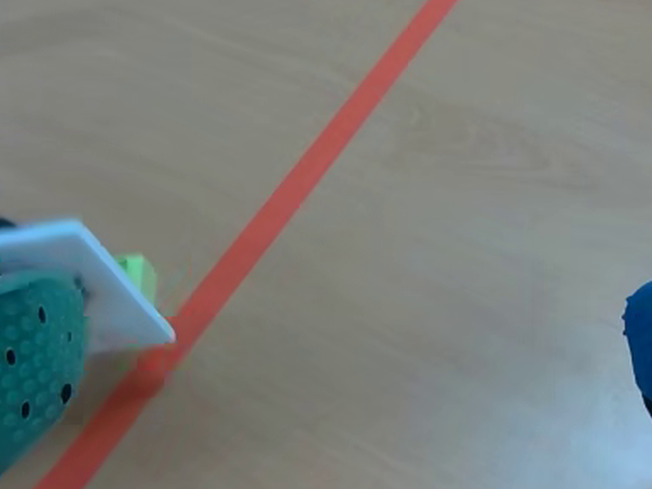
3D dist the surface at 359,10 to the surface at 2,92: 261 mm
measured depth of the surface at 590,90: 440 mm
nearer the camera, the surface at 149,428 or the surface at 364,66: the surface at 149,428
